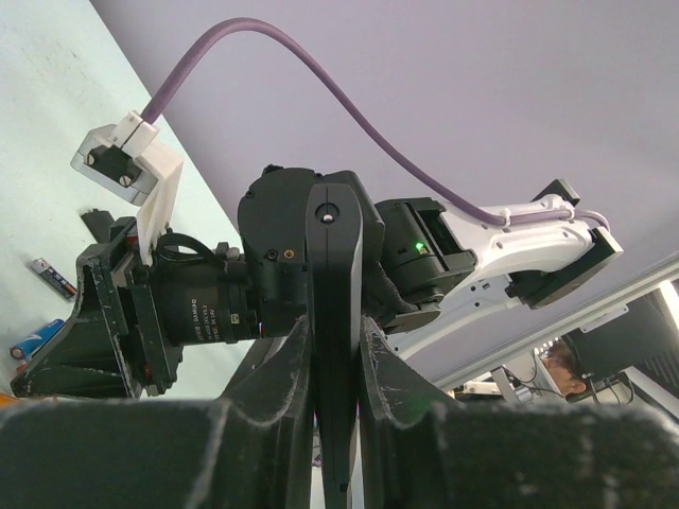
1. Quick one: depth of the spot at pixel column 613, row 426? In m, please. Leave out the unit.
0.03
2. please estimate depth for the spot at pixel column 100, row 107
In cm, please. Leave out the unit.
54
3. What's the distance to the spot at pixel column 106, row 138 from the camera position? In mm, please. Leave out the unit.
211
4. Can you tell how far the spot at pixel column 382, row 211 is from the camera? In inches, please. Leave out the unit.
11
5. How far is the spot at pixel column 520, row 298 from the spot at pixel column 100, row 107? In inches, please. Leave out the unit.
23
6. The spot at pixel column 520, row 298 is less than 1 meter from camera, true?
yes
